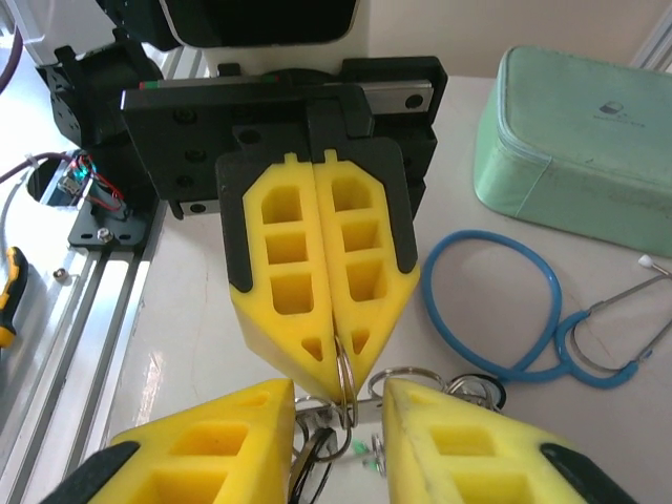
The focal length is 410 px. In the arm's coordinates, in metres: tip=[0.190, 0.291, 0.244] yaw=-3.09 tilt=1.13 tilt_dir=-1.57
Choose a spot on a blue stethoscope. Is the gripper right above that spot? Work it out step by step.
Blue stethoscope: at (555, 291)
Where the gripper would land: (337, 405)
Error right in the picture ≈ 0.237 m
Error up in the picture ≈ 0.185 m
Picture right, in the arm's axes = (cos(yaw), sin(yaw)) = (cos(-3.09), sin(-3.09)) = (-0.999, -0.052)
Picture up, in the arm's axes = (-sin(yaw), cos(yaw)) = (0.052, -0.999)
Move = error right × picture right + error up × picture up = 0.237 × (-0.999, -0.052) + 0.185 × (0.052, -0.999) = (-0.227, -0.197) m
Target = tip + move = (0.190, 0.291) + (-0.227, -0.197) = (-0.037, 0.094) m
Distance to move = √((-0.227)² + (-0.197)²) = 0.301 m
Lined up (within 0.02 m)? 0.301 ≥ 0.02, so no
